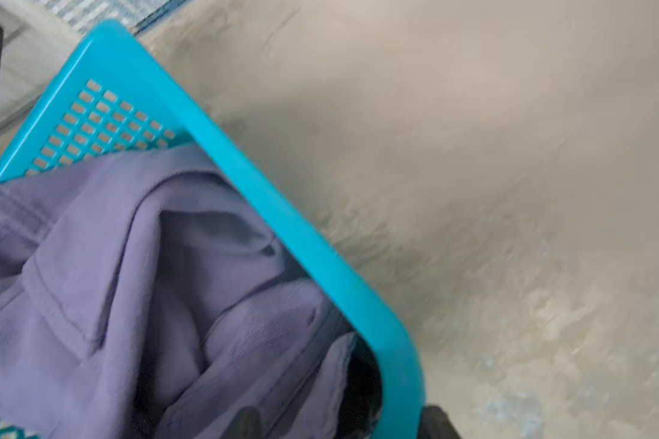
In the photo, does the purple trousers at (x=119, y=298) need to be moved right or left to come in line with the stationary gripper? right
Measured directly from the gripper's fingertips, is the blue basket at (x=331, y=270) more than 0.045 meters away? Yes.
